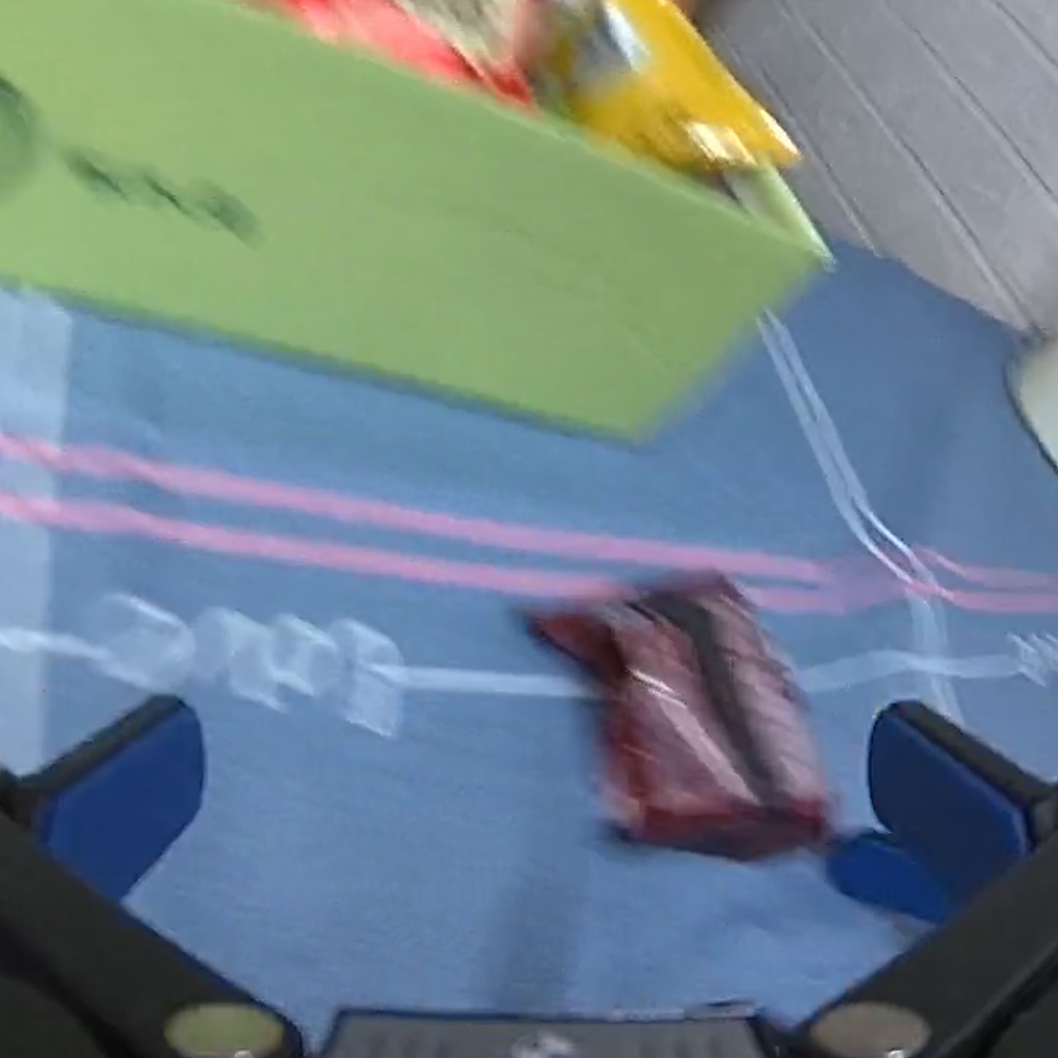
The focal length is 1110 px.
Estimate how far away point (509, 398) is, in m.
0.327
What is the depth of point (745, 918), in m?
0.257
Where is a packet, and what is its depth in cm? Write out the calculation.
Position in the image: (705, 718)
Edge pixels: (632, 590), (751, 861)
Apparent span = √((751 - 632)² + (861 - 590)²) = 296 px
True span ≈ 7.6 cm
Depth = focal length · true span / apparent span = 1110 · 7.6 / 296 = 28.5 cm
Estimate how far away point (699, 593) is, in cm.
29.1
